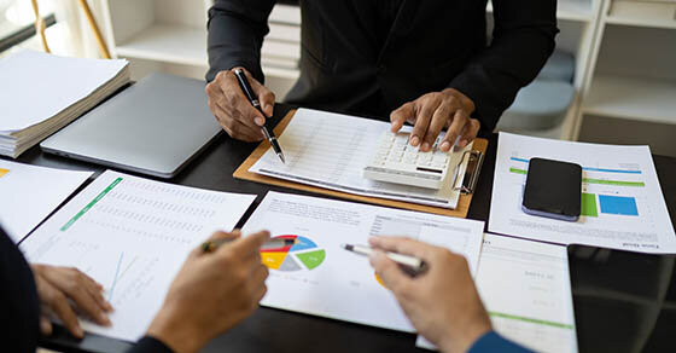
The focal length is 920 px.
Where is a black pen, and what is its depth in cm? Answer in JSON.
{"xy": [261, 110], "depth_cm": 128.2}
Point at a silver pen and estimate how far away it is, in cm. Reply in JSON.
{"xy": [392, 256], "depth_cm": 98.9}
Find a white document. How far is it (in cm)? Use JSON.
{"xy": [339, 267], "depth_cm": 104.4}
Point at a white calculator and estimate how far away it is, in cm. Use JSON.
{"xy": [408, 162], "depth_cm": 118.7}
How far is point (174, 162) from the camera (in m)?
1.213
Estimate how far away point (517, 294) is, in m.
1.021
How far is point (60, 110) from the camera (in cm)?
129.6
